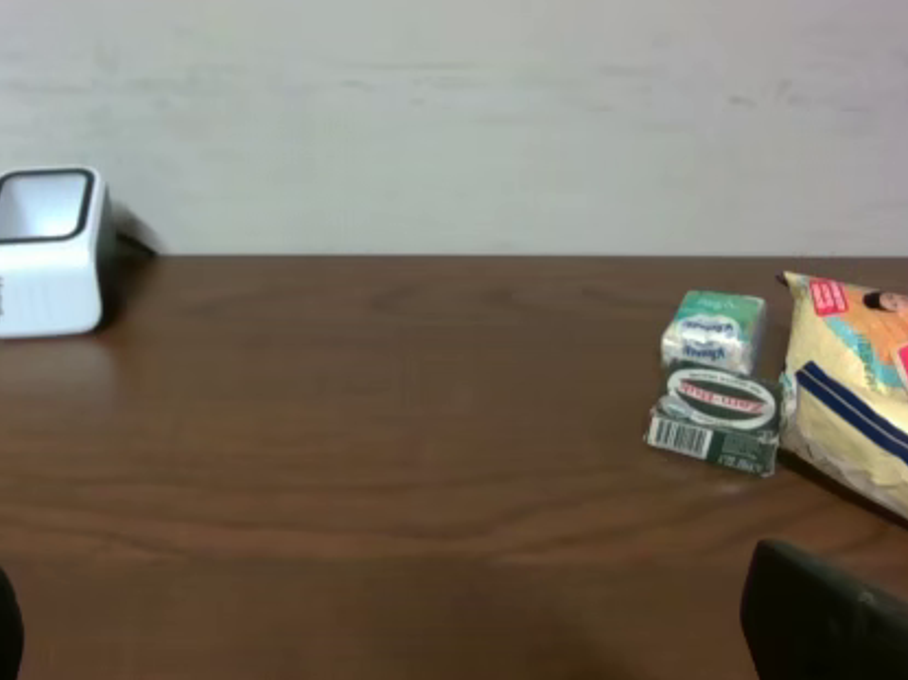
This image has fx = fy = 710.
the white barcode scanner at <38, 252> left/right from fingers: left by 0.217 meters
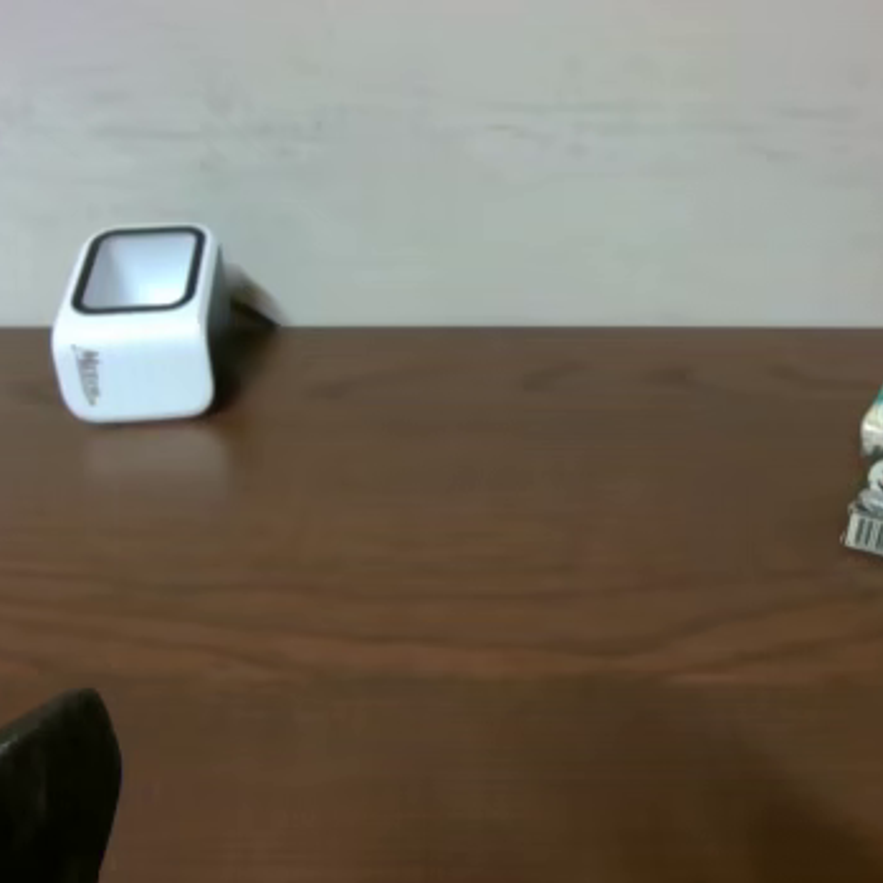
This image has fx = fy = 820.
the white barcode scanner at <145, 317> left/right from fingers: left by 0.213 meters
